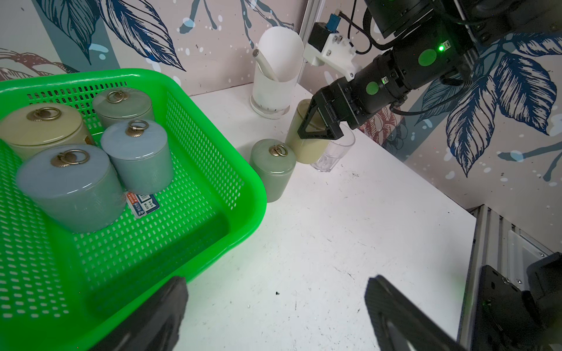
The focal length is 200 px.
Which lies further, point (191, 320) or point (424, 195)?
point (424, 195)

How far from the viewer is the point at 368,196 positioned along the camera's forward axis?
0.458 m

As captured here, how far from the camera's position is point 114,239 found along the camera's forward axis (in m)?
0.276

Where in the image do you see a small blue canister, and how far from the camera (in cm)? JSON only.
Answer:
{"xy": [137, 152], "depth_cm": 26.7}

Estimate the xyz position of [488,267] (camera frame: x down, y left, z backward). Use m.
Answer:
(0.184, -0.433, -0.404)

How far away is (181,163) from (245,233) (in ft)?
0.748

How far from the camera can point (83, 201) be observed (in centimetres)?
23.2

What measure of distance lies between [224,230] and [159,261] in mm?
96

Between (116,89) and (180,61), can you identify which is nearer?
(116,89)

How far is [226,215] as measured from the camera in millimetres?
334

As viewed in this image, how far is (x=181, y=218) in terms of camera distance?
317mm

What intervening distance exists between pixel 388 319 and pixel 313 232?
28.9cm

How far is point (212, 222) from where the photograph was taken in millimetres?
324

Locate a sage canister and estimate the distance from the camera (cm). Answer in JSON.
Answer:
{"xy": [121, 106], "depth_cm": 30.7}

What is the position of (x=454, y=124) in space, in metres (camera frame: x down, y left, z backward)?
(-0.118, -0.477, -0.531)

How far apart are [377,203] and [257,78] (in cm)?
40.4

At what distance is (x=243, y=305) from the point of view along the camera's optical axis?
0.876ft

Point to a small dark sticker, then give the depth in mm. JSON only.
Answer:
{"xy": [142, 205], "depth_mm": 313}

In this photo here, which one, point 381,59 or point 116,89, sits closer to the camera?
point 381,59

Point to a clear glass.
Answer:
(335,152)

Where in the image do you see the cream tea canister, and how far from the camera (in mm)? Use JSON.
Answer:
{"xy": [304, 148], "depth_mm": 358}

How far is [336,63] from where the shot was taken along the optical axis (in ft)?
0.905

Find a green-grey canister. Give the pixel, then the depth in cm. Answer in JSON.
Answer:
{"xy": [272, 170], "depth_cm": 31.4}
